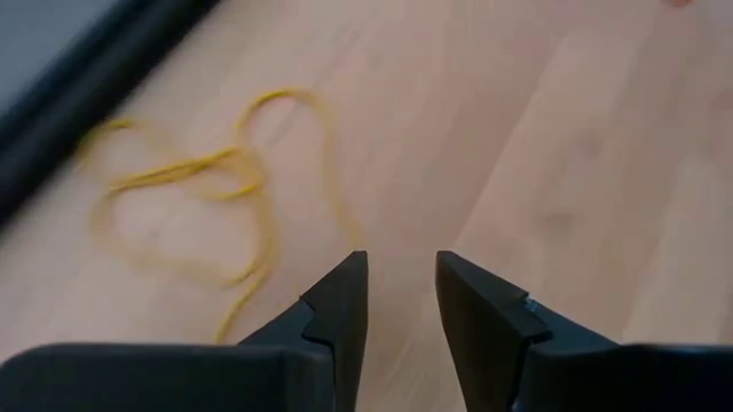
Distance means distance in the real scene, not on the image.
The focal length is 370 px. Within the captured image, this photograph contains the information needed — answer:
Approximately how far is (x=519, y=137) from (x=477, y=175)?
1.28 inches

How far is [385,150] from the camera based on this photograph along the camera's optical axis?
6.85 inches

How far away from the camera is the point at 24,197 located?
143mm

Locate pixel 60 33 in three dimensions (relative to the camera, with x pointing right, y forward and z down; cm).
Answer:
(-12.5, 14.8, -7.1)

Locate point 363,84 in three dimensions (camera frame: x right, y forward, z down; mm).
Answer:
(-3, 180, -61)

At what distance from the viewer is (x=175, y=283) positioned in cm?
14.7

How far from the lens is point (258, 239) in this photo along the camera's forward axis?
0.155 metres

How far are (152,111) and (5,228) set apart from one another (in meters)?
0.070

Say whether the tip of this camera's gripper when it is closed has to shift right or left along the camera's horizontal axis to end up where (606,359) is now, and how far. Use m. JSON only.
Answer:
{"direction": "right", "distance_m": 0.017}

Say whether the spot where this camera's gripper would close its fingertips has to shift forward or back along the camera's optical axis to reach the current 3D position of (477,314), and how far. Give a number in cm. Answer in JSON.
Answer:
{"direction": "back", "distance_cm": 3.2}

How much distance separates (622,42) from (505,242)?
0.476 feet

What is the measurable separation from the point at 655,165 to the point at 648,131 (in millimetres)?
20

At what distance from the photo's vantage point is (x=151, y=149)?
15.6 cm

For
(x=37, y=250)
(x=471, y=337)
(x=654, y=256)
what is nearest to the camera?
(x=471, y=337)

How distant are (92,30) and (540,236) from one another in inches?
8.44

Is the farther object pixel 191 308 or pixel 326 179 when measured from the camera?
pixel 326 179

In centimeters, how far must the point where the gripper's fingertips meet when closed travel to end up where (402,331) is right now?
5.8

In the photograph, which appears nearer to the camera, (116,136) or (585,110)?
(116,136)

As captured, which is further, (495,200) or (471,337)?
(495,200)

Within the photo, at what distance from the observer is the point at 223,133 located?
163 millimetres

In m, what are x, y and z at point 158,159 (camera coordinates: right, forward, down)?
(-0.089, 0.155, -0.021)

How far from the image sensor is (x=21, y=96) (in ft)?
0.451

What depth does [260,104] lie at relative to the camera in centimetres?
16.9

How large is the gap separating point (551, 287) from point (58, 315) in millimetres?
205

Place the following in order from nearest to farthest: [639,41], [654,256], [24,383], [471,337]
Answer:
[24,383] < [471,337] < [654,256] < [639,41]

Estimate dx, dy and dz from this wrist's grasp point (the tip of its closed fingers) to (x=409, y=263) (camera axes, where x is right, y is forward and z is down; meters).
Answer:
(0.008, 0.055, 0.005)

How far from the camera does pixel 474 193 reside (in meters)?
0.177
